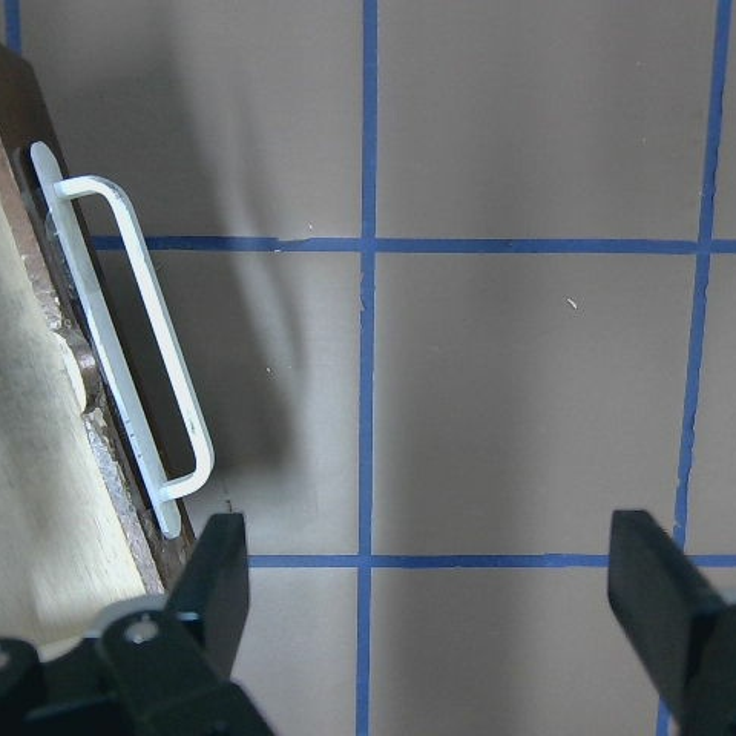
Query: Camera distance of the handle at pixel (60, 190) (cm)? Tell me briefly.
Result: The camera is separated from the handle at pixel (60, 190) by 34.8 centimetres.
Query: In the real world, how long is the handle at pixel (60, 190) (cm)? Tell me briefly.
Result: The estimated length of the handle at pixel (60, 190) is 17.1 centimetres.
